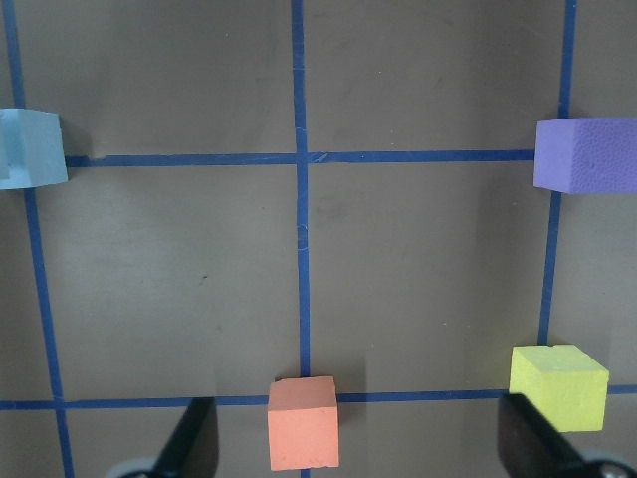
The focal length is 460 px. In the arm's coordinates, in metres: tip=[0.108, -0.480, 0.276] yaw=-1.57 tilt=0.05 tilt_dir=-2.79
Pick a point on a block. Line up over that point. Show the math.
Block: pixel (302, 405)
Spot straight below the gripper: (329, 260)
Error right in the picture ≈ -0.027 m
Error up in the picture ≈ -0.122 m
Picture right, in the arm's axes = (cos(yaw), sin(yaw)) = (cos(-1.57), sin(-1.57)) = (0.001, -1.000)
Picture up, in the arm's axes = (-sin(yaw), cos(yaw)) = (1.000, 0.001)
Move = error right * picture right + error up * picture up = -0.027 * (0.001, -1.000) + (-0.122) * (1.000, 0.001) = (-0.122, 0.027) m
Goal = tip + move = (0.108, -0.480) + (-0.122, 0.027) = (-0.014, -0.453) m
Length of the move = sqrt((-0.122)^2 + 0.027^2) = 0.125 m
Lined up before the move (within 0.02 m)? 0.125 >= 0.02, so no
